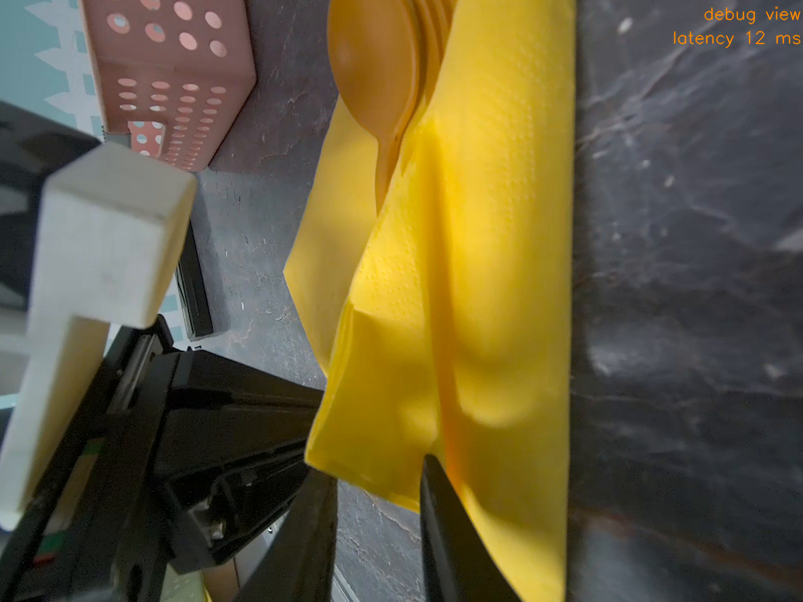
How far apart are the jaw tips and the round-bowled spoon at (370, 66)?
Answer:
4.7 inches
